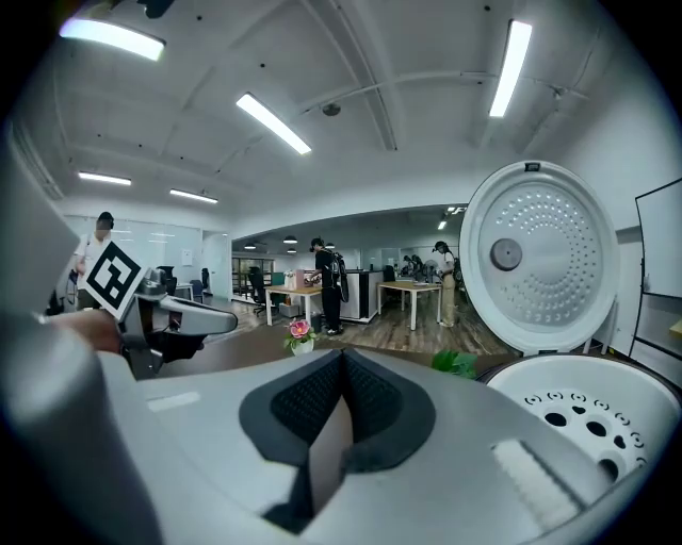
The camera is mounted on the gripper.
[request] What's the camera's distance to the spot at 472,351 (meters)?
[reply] ~1.533 meters.
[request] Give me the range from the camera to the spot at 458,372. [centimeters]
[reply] ~32.2 centimeters.
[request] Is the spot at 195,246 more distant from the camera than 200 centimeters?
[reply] Yes.
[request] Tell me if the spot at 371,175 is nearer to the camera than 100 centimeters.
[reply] No.
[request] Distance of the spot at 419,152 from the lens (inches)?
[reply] ~89.9 inches.
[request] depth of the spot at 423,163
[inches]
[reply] ~90.4 inches.
